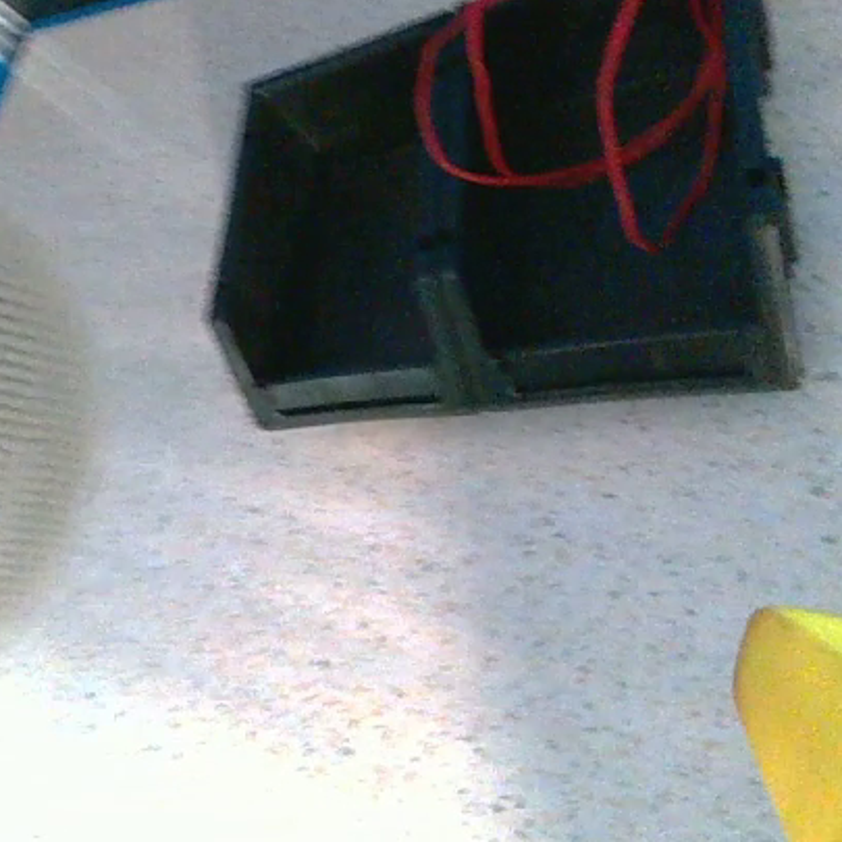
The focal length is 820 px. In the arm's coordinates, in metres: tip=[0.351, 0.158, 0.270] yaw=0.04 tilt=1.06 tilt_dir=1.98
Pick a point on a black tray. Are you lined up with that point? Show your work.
Black tray: at (481, 375)
Spot straight below the gripper: (724, 736)
Gap right in the image ≈ -0.056 m
Gap up in the image ≈ 0.137 m
Image right, in the arm's axes = (cos(yaw), sin(yaw)) = (cos(0.04), sin(0.04)) = (0.999, 0.040)
Image up, in the arm's axes = (-sin(yaw), cos(yaw)) = (-0.040, 0.999)
Move = gap right × image right + gap up × image up = -0.056 × (0.999, 0.040) + 0.137 × (-0.040, 0.999) = (-0.061, 0.135) m
Goal = tip + move = (0.351, 0.158) + (-0.061, 0.135) = (0.290, 0.293) m
Length of the move = √((-0.061)² + 0.135²) = 0.148 m
Lined up (within 0.02 m)? 0.148 ≥ 0.02, so no
